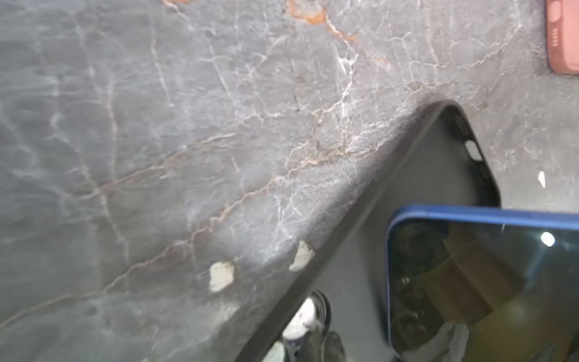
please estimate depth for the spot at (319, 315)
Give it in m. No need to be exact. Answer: I'd estimate 0.12 metres.
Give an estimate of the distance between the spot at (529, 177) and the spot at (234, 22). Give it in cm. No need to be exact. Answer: About 20 centimetres apart.
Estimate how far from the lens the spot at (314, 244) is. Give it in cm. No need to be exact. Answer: Looks like 12 centimetres.
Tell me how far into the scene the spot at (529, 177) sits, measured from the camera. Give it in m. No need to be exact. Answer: I'd estimate 0.18 metres.
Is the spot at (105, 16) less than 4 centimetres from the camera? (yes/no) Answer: no
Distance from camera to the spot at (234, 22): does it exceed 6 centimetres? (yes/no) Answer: yes
